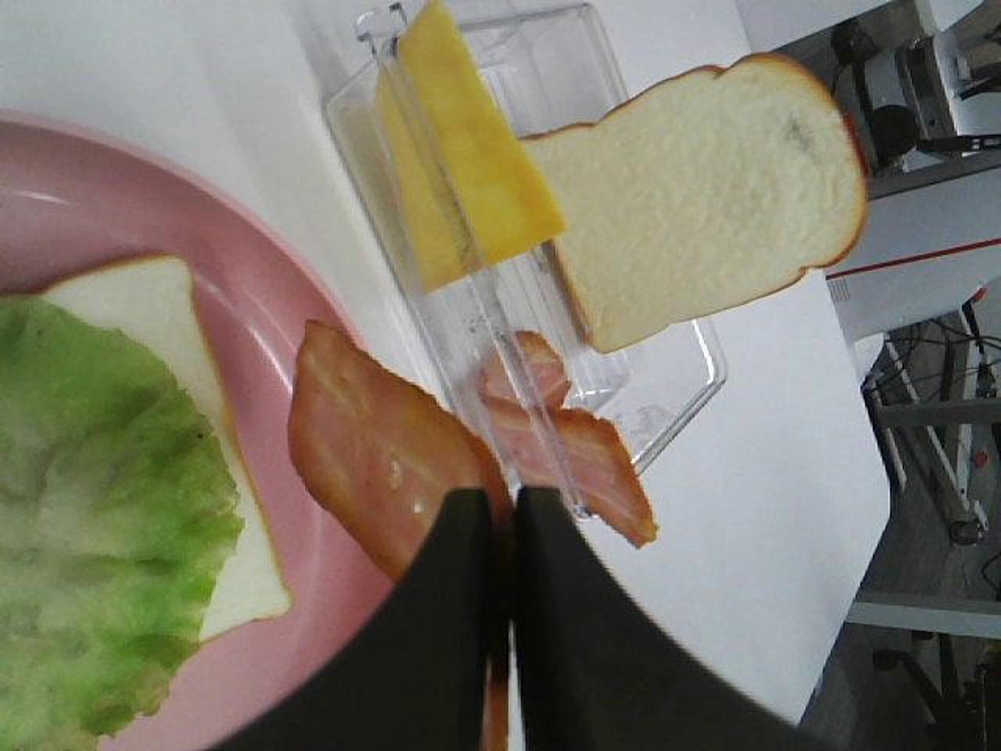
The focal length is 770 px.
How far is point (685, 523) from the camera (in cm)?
41.8
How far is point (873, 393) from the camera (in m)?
2.692
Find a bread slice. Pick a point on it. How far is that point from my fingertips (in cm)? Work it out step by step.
Where the fingertips would meet: at (496, 543), depth ≈ 12.1 cm
Bread slice: at (717, 186), depth ≈ 32.4 cm
Forward = object depth - fingertip depth = 32.4 - 12.1 = 20.3 cm
Right of the fingertips ≈ 9.2 cm
Down from the fingertips ≈ -9.6 cm
Distance = √(forward² + right² + down²) = √(20.3² + 9.2² + (-9.6)²) = 24.3 cm
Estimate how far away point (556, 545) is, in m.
0.097
